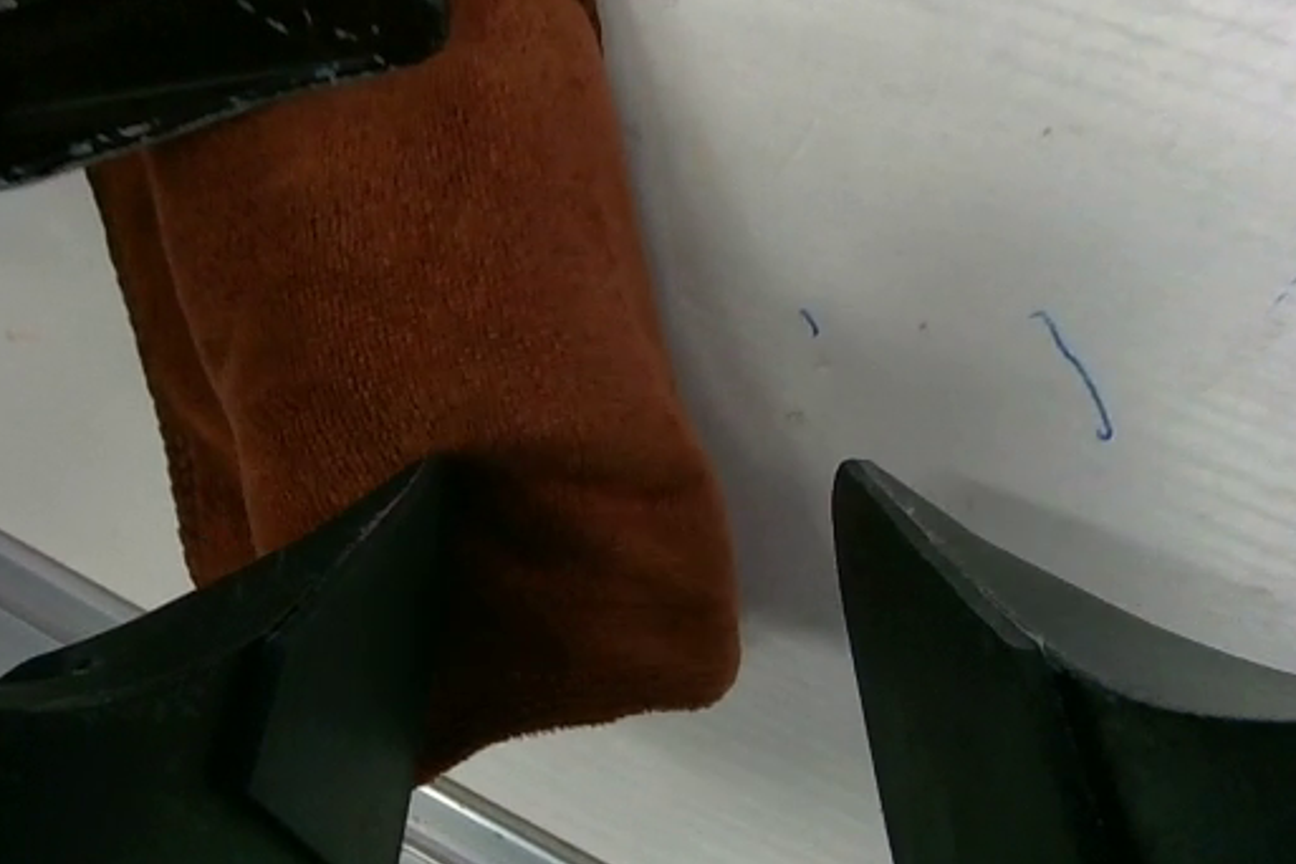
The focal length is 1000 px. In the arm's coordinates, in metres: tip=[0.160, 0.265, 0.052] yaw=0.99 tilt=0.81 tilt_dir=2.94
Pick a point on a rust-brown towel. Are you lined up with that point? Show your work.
Rust-brown towel: at (382, 274)
Where the gripper would land if lowered straight down: (642, 483)
Gap right in the image ≈ -0.040 m
Gap up in the image ≈ 0.031 m
Image right, in the arm's axes = (cos(yaw), sin(yaw)) = (cos(0.99), sin(0.99)) = (0.549, 0.836)
Image up, in the arm's axes = (-sin(yaw), cos(yaw)) = (-0.836, 0.549)
Move = gap right × image right + gap up × image up = -0.040 × (0.549, 0.836) + 0.031 × (-0.836, 0.549) = (-0.048, -0.016) m
Goal = tip + move = (0.160, 0.265) + (-0.048, -0.016) = (0.112, 0.249) m
Length of the move = √((-0.048)² + (-0.016)²) = 0.051 m
Lined up (within 0.02 m)? 0.051 ≥ 0.02, so no
